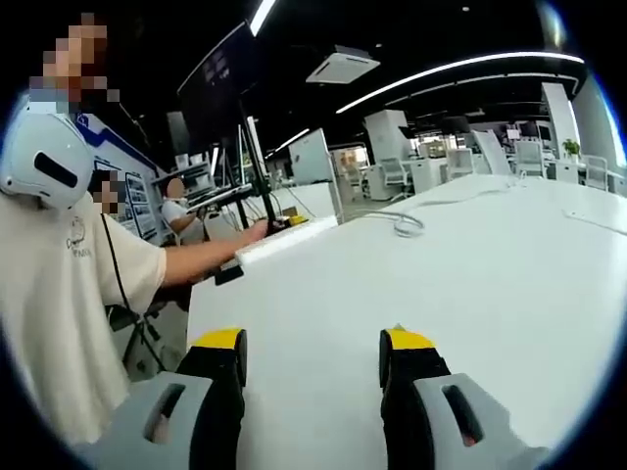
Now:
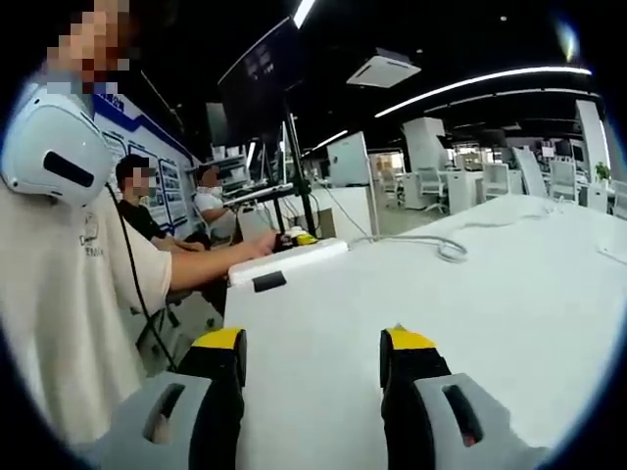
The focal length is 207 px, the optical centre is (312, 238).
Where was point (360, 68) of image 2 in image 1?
[318, 66]
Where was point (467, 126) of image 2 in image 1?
[429, 116]
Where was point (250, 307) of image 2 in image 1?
[211, 299]
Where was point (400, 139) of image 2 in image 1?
[362, 133]
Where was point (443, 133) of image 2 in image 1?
[405, 124]
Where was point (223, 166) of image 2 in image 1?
[188, 175]
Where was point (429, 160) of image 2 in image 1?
[391, 151]
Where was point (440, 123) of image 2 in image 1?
[402, 115]
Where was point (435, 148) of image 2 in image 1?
[397, 139]
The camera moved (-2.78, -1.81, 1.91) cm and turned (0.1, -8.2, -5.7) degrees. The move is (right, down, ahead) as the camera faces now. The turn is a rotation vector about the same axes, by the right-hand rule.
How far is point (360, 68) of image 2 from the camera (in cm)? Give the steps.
In image 1: (318, 66)
Lens distortion: too large to triangulate
Depth by eye ≈ 218.9 cm
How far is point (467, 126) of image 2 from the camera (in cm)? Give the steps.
In image 1: (429, 116)
Lens distortion: too large to triangulate
Depth by eye ≈ 383.7 cm
